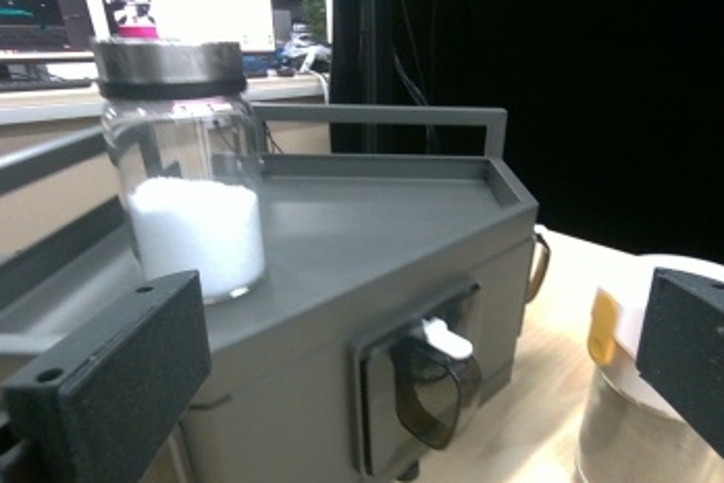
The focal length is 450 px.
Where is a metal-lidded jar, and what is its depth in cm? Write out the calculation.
Position in the image: (177, 113)
Edges: (121, 177), (257, 154)
Size in pixels = √((257 - 121)² + (177 - 154)²) = 138 px
True size ≈ 5.1 cm
Distance = focal length · true size / size in pixels = 450 · 5.1 / 138 = 16.6 cm
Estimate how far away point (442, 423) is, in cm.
21.1
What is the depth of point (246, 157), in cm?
18.3
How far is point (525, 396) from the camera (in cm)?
31.0
